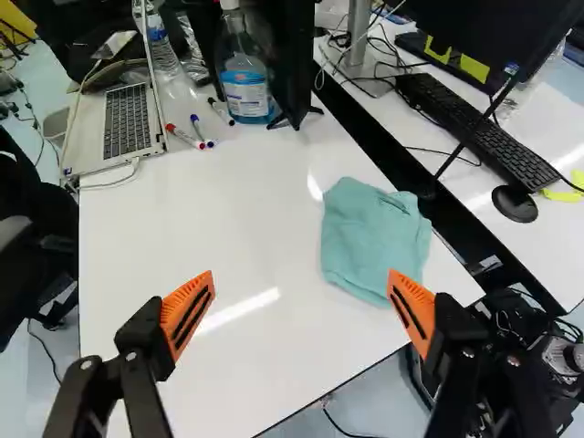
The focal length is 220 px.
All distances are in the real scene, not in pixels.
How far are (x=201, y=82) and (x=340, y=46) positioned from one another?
419mm

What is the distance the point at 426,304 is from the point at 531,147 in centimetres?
64.4

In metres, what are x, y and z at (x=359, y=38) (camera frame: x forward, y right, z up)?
(0.567, 0.156, 0.500)

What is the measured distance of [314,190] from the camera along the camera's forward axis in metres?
0.449

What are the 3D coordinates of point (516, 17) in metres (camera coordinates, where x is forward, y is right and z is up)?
(0.340, 0.361, 0.353)

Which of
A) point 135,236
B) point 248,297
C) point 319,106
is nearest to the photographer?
point 248,297

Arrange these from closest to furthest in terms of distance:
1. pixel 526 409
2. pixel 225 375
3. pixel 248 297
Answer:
pixel 526 409 < pixel 225 375 < pixel 248 297

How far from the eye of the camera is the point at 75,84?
599 millimetres

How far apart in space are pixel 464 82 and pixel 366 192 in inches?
21.96

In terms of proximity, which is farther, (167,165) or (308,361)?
(167,165)

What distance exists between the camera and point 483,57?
0.417 m

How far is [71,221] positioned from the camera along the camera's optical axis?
67.0cm

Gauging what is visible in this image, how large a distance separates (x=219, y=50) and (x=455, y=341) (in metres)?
0.569

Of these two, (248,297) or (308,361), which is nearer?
(308,361)

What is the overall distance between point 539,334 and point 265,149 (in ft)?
3.660

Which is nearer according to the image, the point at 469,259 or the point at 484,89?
the point at 469,259

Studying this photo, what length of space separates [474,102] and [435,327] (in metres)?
0.729

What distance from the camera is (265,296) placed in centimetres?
34.6

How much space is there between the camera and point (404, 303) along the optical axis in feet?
0.487

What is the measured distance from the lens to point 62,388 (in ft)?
0.287

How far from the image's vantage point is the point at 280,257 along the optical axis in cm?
37.8

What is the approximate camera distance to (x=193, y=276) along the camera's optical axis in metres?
0.359

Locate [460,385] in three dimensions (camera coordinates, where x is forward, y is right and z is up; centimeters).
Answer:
(8.9, 6.6, -6.5)
